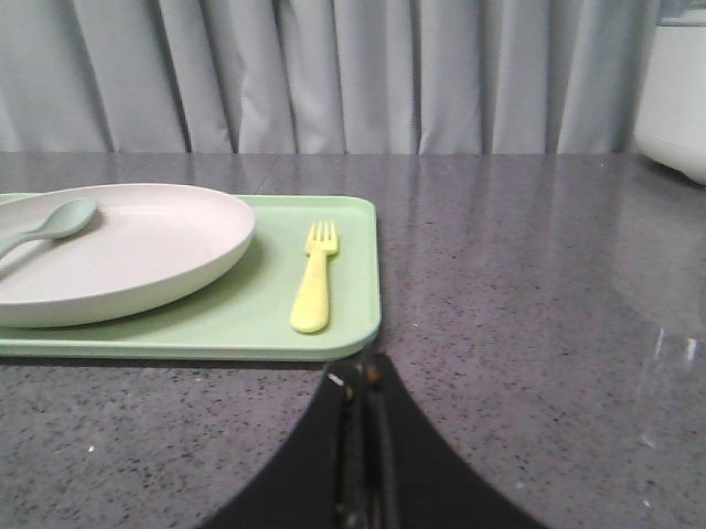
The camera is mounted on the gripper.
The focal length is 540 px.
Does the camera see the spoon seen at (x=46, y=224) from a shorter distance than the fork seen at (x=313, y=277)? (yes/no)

No.

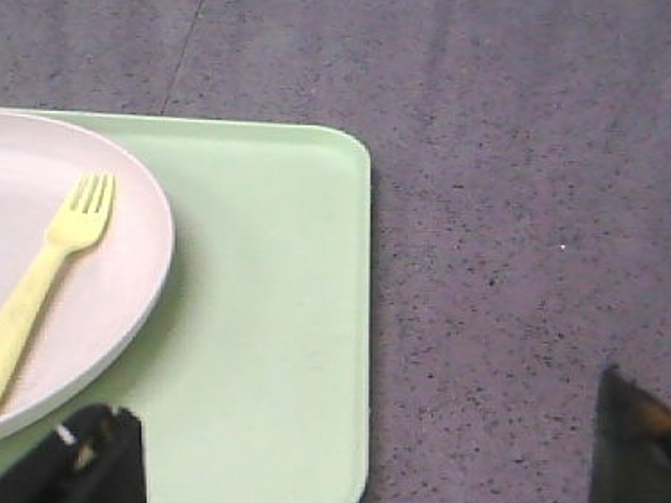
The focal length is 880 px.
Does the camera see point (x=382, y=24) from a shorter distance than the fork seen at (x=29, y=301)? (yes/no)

No.

